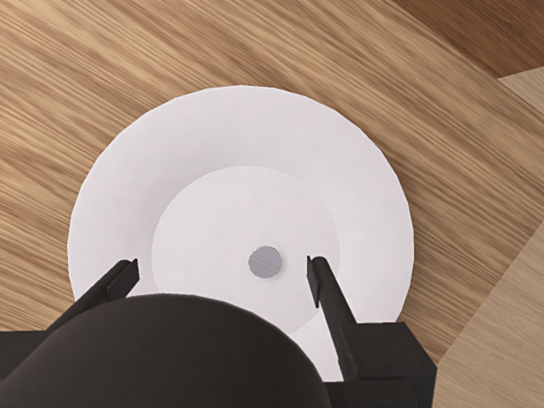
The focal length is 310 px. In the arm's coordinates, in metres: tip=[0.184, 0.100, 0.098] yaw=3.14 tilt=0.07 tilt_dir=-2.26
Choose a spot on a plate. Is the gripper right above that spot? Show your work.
Plate: at (244, 199)
Spot straight below the gripper: (233, 218)
Offset right in the image ≈ 0.009 m
Offset up in the image ≈ 0.014 m
Image right, in the arm's axes = (cos(yaw), sin(yaw)) = (cos(3.14), sin(3.14)) = (-1.000, 0.002)
Image up, in the arm's axes = (-sin(yaw), cos(yaw)) = (-0.002, -1.000)
Move = offset right × image right + offset up × image up = 0.009 × (-1.000, 0.002) + 0.014 × (-0.002, -1.000) = (-0.009, -0.014) m
Target = tip + move = (0.184, 0.100) + (-0.009, -0.014) = (0.175, 0.086) m
Length of the move = √((-0.009)² + (-0.014)²) = 0.017 m
Lined up (within 0.02 m)? 0.017 < 0.02, so yes
